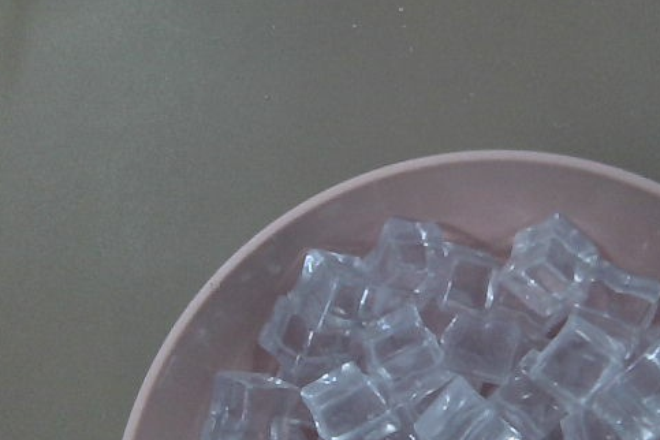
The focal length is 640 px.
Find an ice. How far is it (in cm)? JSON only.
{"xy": [252, 409], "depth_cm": 20.1}
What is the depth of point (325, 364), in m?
0.203
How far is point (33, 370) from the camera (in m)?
0.292
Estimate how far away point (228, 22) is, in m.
0.335
